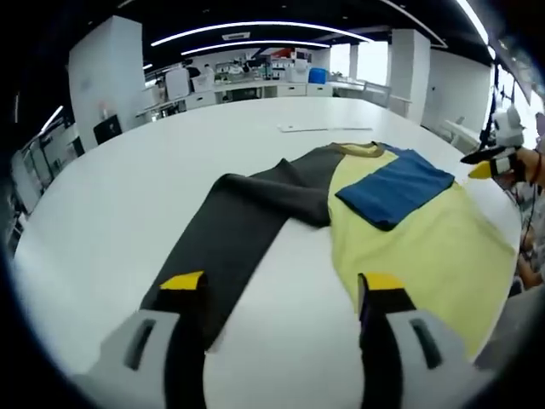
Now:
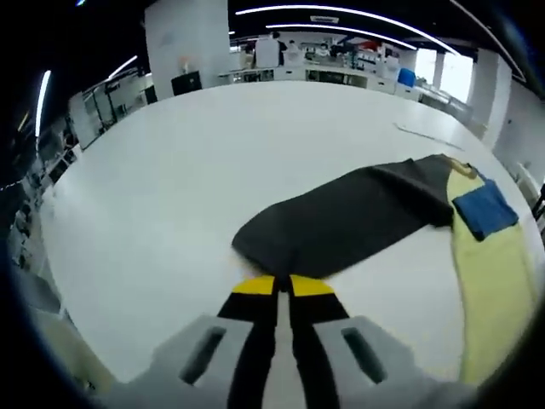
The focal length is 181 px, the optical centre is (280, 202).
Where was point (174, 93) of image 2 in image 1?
[98, 142]
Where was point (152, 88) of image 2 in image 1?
[78, 139]
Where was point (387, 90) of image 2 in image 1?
[298, 93]
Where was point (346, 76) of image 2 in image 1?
[258, 89]
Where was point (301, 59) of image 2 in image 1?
[210, 82]
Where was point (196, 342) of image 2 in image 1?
on the gripper
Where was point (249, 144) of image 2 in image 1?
[132, 195]
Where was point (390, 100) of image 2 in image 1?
[289, 103]
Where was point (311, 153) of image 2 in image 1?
[176, 191]
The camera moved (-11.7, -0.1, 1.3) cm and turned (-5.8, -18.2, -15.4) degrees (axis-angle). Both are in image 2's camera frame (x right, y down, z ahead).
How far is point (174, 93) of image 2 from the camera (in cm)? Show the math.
Same point in image 1: (98, 142)
Lens distortion: too large to triangulate
Depth ≈ 161.6 cm
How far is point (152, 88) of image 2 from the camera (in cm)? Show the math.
Same point in image 1: (78, 139)
Lens distortion: too large to triangulate
Depth ≈ 164.2 cm
